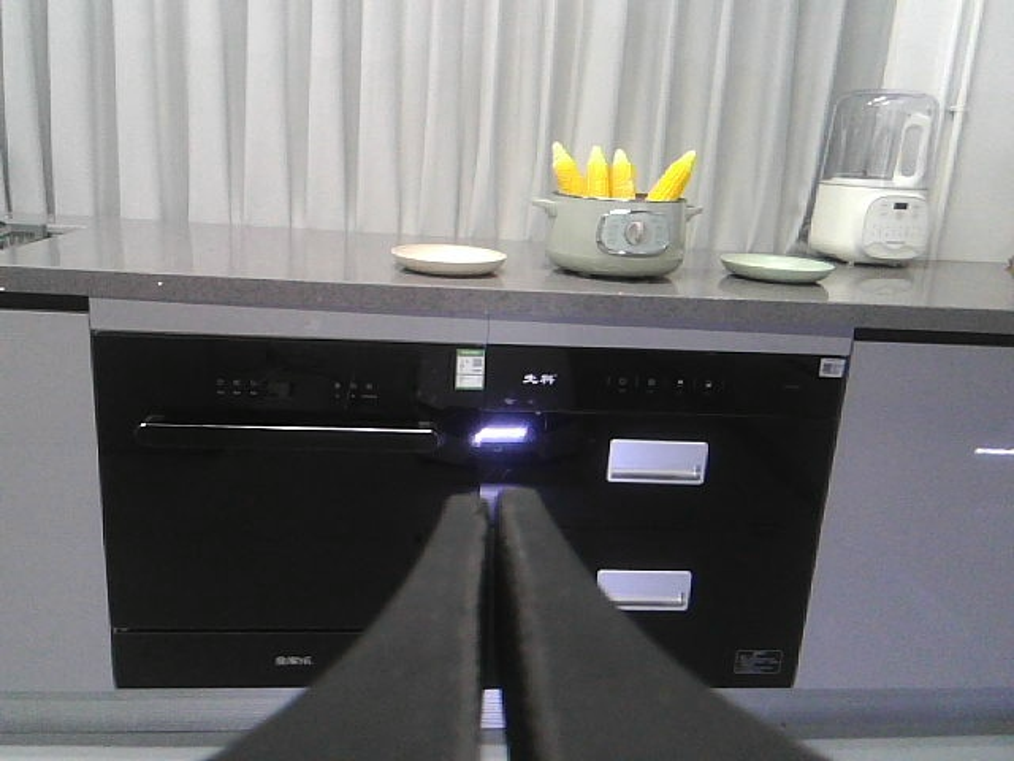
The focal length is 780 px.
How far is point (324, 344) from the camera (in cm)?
118.7
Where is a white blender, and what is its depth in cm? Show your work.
Pixel: (872, 210)
Edge pixels: (867, 262), (879, 90)
Span in pixels = sqrt((879 - 867)^2 + (262 - 90)^2) = 172 px
True span: about 36.0 cm
Depth = focal length * true span / span in pixels = 780 * 36.0 / 172 = 163.3 cm
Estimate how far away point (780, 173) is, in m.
1.799
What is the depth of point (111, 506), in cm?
120.8
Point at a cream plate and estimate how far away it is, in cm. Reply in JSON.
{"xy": [808, 270], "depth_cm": 136.4}
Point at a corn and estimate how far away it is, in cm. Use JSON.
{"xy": [670, 186], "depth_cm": 136.1}
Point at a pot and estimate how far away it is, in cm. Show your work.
Pixel: (599, 237)
Edge pixels: (549, 233), (685, 239)
Span in pixels = sqrt((685 - 549)^2 + (239 - 233)^2) = 136 px
True span: about 22.7 cm
Depth = focal length * true span / span in pixels = 780 * 22.7 / 136 = 130.2 cm
